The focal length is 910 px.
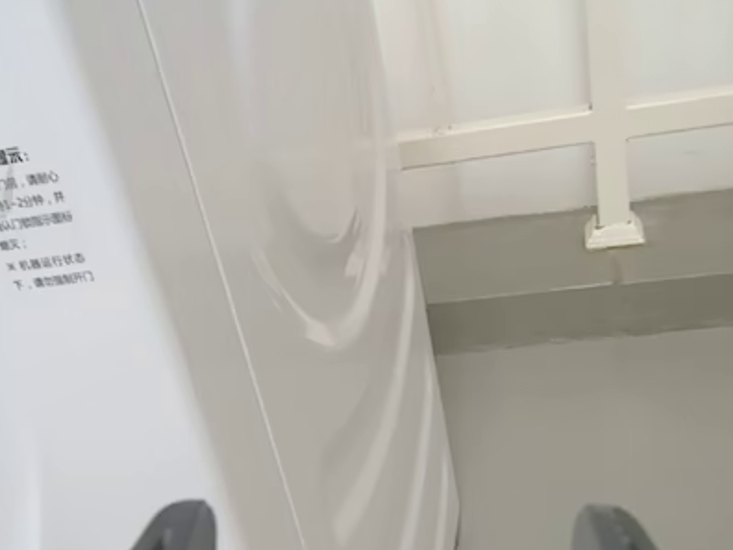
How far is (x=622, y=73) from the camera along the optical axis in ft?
3.786

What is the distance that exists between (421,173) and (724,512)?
0.680m

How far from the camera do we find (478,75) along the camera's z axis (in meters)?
1.235

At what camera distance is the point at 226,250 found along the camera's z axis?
366 mm

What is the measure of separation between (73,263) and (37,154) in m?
0.036

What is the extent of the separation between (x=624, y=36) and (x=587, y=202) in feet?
0.820

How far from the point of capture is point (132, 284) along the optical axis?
30.6cm

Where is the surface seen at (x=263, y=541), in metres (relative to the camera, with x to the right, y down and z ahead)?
(-0.043, 0.109, 0.362)

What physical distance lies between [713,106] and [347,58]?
71.5cm

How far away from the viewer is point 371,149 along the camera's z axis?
658 mm

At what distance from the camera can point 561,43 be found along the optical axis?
47.12 inches

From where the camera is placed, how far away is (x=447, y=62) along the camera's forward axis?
4.054ft

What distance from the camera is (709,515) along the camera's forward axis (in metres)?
0.820

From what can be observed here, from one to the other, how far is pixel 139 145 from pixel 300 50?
21.4 centimetres

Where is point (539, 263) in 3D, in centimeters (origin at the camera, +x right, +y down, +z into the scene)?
(22.9, -1.3, 123.7)

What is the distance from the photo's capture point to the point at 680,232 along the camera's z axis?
1.254 metres

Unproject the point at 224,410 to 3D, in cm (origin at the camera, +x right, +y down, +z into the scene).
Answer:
(-5.5, 5.1, 34.3)
